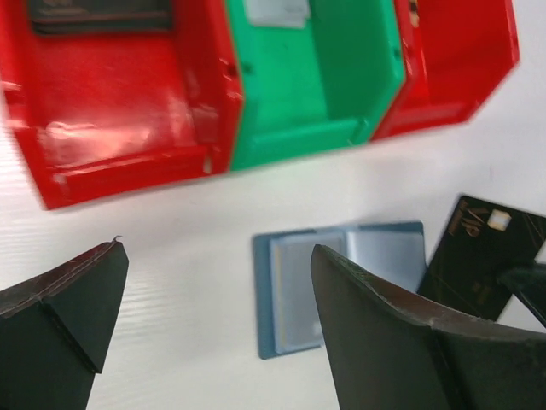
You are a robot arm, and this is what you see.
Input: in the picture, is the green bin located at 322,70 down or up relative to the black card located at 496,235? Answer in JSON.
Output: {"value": "up"}
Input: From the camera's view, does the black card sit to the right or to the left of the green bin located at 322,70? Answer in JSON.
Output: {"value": "right"}
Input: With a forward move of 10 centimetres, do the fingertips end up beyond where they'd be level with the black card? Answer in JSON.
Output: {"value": true}
